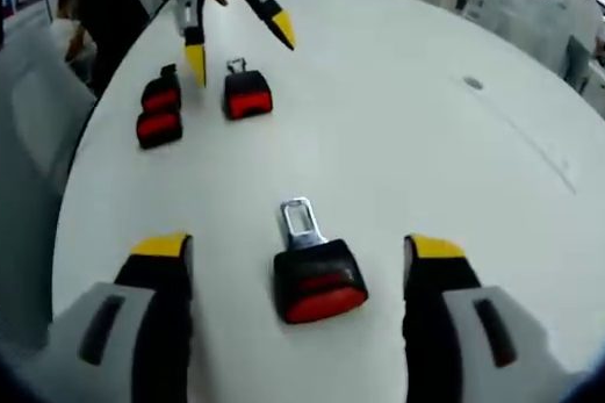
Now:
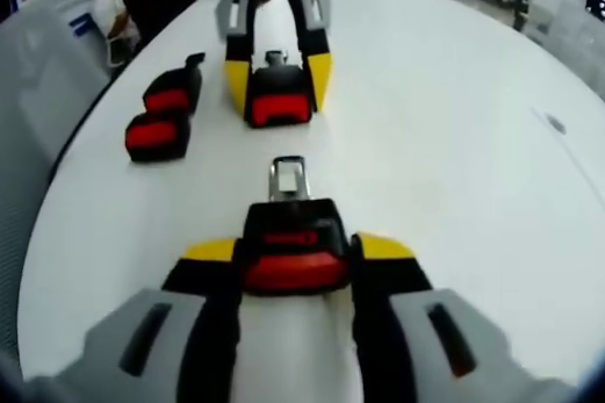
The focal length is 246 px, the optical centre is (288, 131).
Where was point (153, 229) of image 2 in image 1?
[171, 188]
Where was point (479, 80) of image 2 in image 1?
[402, 58]
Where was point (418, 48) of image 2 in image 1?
[350, 39]
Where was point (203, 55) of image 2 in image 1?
[174, 65]
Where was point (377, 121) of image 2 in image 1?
[317, 96]
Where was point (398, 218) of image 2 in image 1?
[337, 153]
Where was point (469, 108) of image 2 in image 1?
[391, 79]
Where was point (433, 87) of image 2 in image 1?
[361, 68]
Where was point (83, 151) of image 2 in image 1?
[90, 153]
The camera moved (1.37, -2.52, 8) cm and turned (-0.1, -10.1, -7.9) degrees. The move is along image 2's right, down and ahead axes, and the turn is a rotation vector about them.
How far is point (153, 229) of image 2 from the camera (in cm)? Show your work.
Match in image 1: (171, 188)
Lens distortion: too large to triangulate
Depth: about 13.3 cm
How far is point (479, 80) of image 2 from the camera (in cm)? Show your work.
Match in image 1: (402, 58)
Lens distortion: too large to triangulate
Depth: about 26.8 cm
